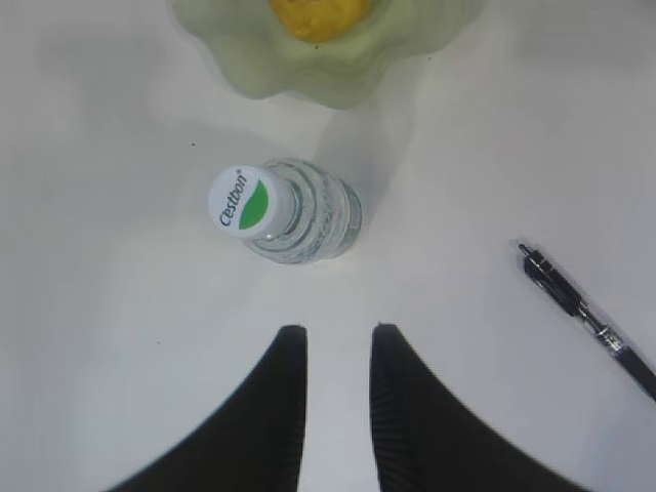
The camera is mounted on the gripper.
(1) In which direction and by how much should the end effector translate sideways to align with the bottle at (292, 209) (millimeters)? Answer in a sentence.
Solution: Lining my fingers up with the bottle at (292, 209) takes a sideways move of 19 millimeters to the left.
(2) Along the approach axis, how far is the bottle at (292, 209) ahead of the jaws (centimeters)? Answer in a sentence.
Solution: Along the tool axis, the bottle at (292, 209) sits beyond the tool tip by 10.8 centimeters.
